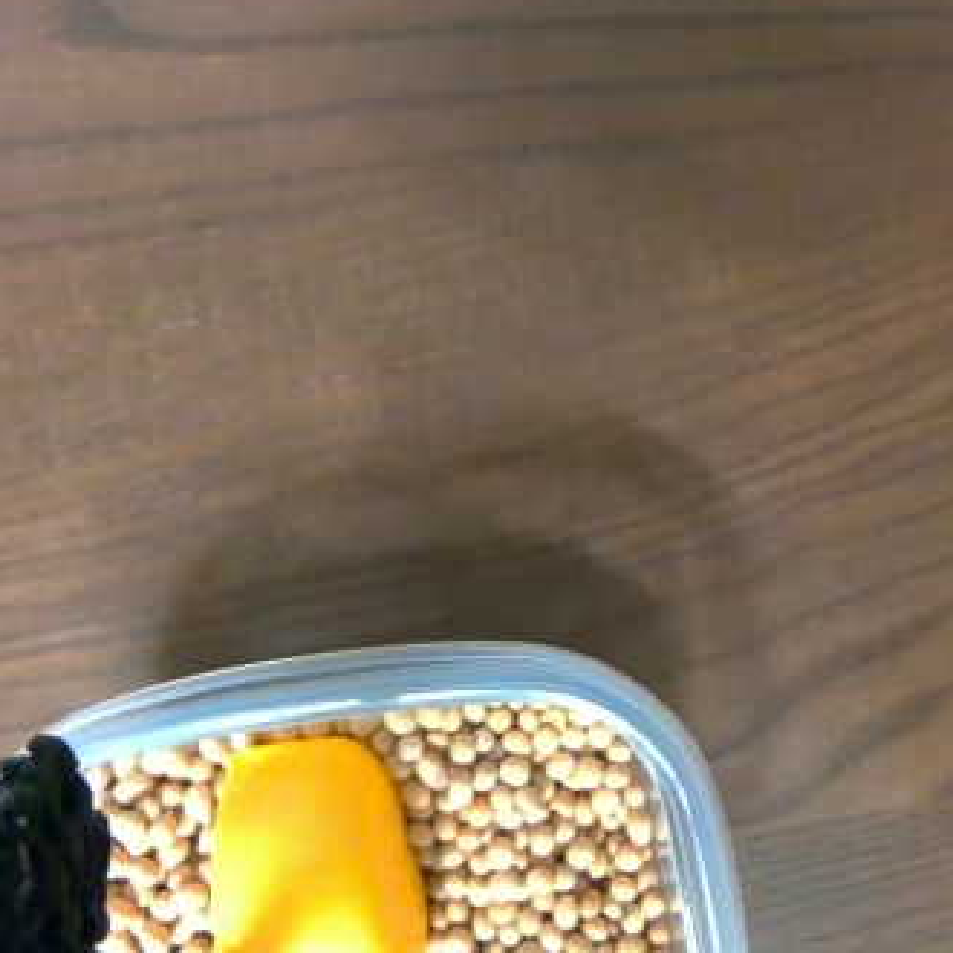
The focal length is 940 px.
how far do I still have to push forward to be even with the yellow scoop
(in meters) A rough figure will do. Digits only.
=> 0.06
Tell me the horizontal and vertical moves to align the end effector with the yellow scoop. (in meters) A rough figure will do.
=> left: 0.04 and down: 0.07
